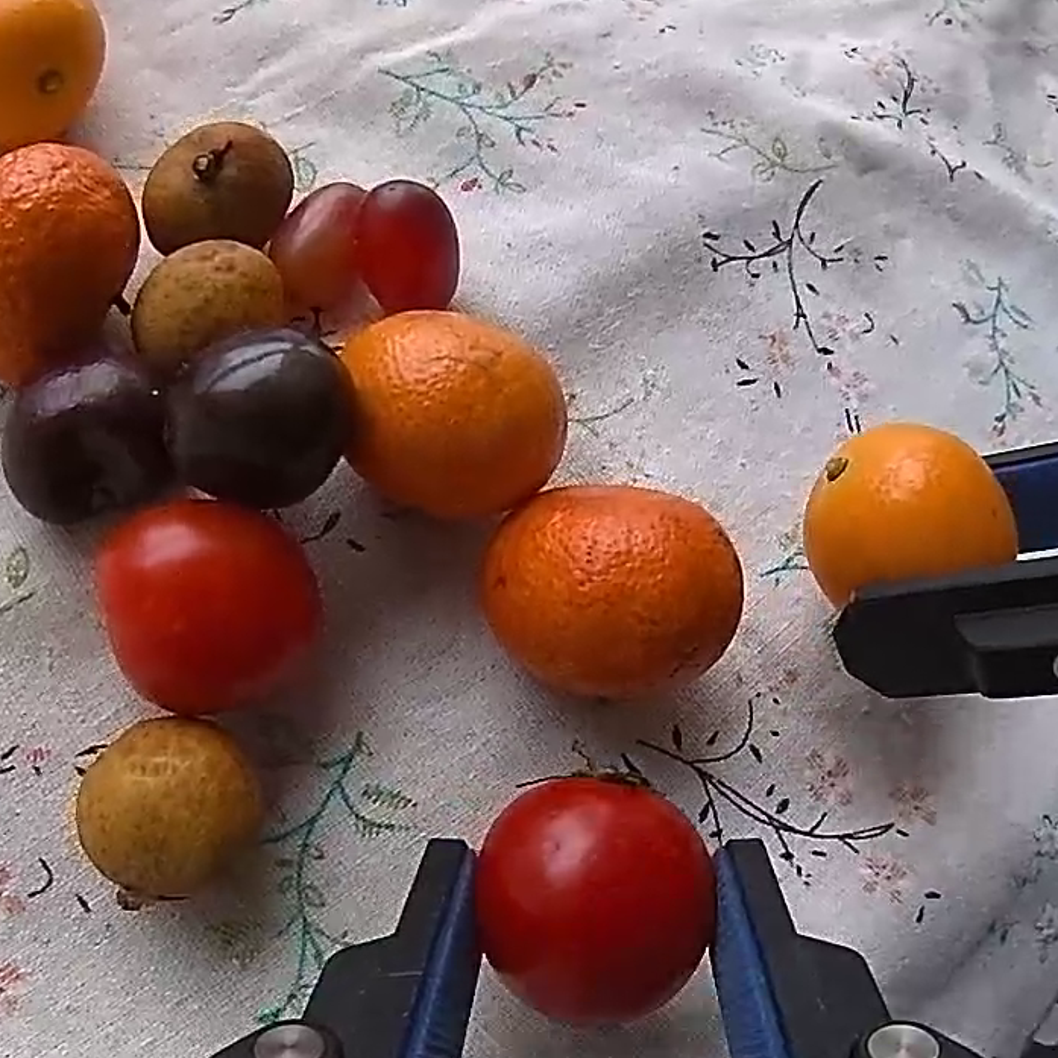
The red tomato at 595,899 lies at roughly 10.5 centimeters from the camera.
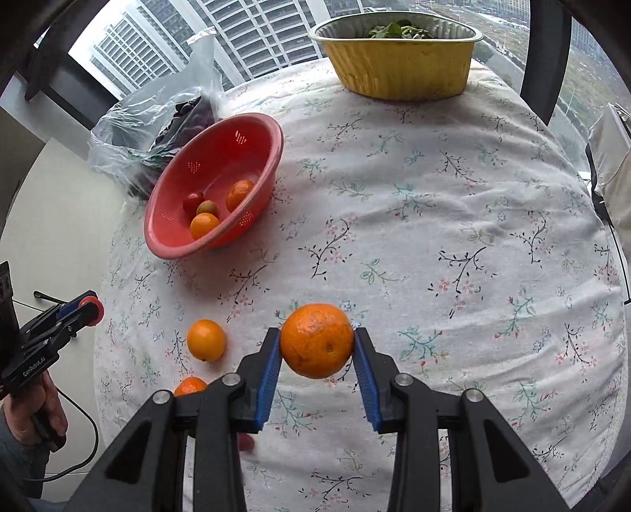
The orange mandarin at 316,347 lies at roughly 10.5 centimeters from the camera.
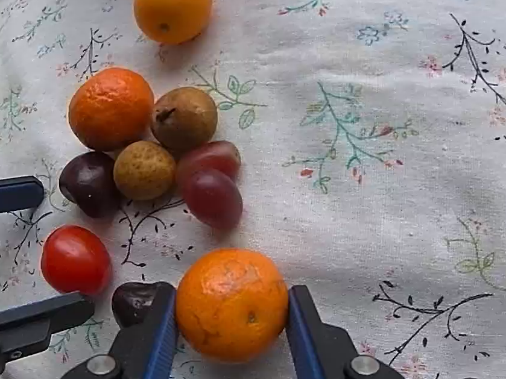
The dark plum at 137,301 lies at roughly 13.5 centimeters from the camera.
